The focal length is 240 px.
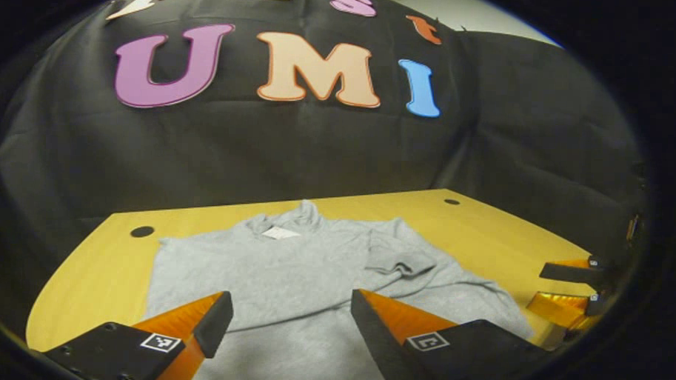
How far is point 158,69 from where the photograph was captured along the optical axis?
37.6 centimetres

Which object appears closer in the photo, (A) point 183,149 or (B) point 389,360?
(B) point 389,360

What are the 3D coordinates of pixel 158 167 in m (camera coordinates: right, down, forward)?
(-0.433, -0.074, 0.458)

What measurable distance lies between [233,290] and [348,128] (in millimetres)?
566

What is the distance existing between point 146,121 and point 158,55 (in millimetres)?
199

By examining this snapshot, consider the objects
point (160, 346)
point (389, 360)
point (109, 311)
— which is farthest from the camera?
point (109, 311)

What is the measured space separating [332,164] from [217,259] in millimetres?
455

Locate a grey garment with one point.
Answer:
(295, 284)

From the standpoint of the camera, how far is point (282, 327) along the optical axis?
0.22 meters

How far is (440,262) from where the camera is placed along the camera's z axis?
0.35m

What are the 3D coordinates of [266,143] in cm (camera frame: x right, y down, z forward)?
(-17.9, -14.0, 58.1)

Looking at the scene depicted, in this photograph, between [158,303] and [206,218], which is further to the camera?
[206,218]

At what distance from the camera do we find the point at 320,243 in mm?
406

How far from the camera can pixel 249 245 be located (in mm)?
375

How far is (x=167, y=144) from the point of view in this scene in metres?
0.45

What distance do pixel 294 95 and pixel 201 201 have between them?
397mm

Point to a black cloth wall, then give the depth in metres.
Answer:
[235, 150], 0.549 metres

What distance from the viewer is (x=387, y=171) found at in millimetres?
790

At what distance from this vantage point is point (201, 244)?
1.152 feet

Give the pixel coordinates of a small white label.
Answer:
(281, 232)

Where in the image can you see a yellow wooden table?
(102, 269)
